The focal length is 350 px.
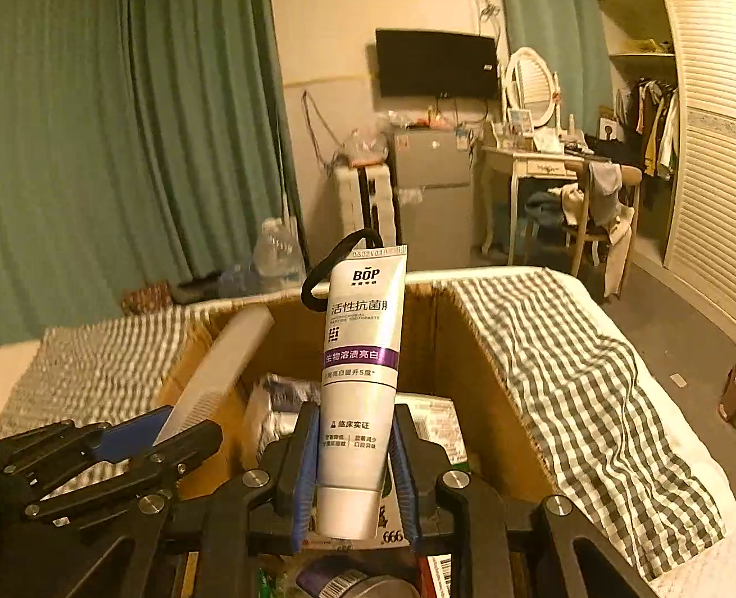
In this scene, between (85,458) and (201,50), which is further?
(201,50)

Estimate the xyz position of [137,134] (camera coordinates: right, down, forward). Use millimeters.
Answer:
(-1354, -1020, 1565)

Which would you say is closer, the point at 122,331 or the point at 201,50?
the point at 122,331

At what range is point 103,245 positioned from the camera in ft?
4.272

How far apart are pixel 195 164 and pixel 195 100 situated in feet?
1.337

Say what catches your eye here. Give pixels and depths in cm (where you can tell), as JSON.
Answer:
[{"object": "box", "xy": [460, 351], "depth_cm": 25.8}, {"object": "white toothpaste tube", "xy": [360, 374], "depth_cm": 11.1}, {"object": "black hair tie", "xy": [321, 271]}]

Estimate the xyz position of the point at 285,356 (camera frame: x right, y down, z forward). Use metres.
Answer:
(-0.073, 0.050, 0.301)

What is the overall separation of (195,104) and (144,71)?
454 millimetres

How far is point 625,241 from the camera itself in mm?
1297

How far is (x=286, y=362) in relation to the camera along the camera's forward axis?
12.00 inches

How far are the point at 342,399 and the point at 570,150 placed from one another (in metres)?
2.130

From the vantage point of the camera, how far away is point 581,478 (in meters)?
0.247

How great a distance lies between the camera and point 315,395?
276 millimetres

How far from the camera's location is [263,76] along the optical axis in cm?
162.3

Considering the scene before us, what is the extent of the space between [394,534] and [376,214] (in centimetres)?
161.3

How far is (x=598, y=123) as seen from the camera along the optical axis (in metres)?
1.782

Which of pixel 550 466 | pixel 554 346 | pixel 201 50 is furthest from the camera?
pixel 201 50

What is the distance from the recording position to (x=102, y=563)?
0.121ft
